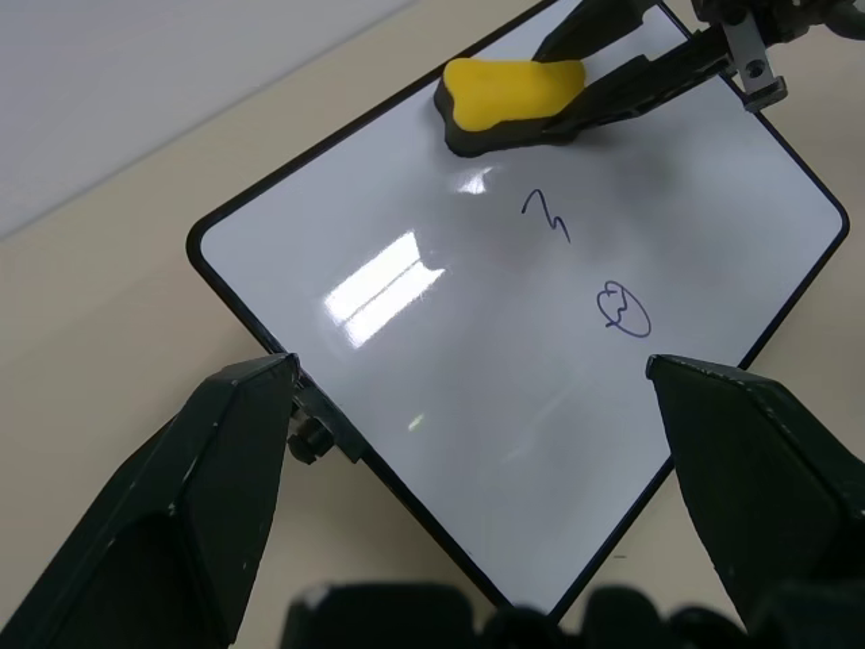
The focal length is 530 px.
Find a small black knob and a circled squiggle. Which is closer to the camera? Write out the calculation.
Small black knob: pixel (314, 436), depth: about 18.2 cm
Circled squiggle: pixel (622, 308), depth: about 23.5 cm
Compare the depths: 18.2 < 23.5
Closer to the camera: small black knob
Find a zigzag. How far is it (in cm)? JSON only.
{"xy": [549, 219], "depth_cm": 23.5}
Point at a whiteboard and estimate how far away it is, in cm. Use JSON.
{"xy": [446, 352], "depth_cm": 20.7}
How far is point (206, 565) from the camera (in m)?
0.06
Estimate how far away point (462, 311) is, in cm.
21.3
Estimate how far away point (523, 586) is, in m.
0.19
